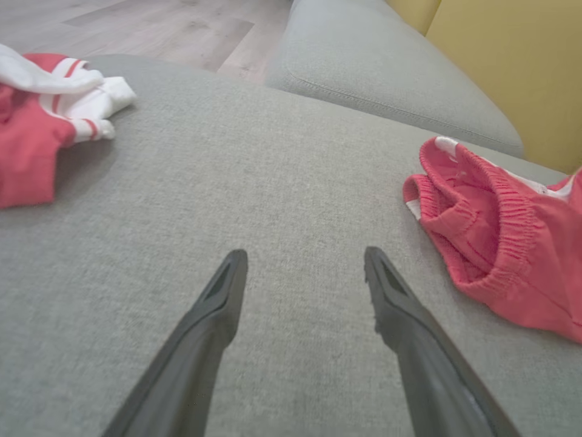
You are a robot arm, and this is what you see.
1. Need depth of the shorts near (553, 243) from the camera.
Approx. 16.6 centimetres.
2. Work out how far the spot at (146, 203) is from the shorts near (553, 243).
Approx. 24.7 centimetres.
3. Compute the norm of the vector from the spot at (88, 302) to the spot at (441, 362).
Approx. 14.9 centimetres.
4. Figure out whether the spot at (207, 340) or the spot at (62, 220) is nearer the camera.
The spot at (207, 340).
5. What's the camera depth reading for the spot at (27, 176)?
Approx. 15.6 centimetres.
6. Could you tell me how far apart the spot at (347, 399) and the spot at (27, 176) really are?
Approx. 19.5 centimetres.
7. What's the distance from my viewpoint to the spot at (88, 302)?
Approx. 13.9 centimetres.
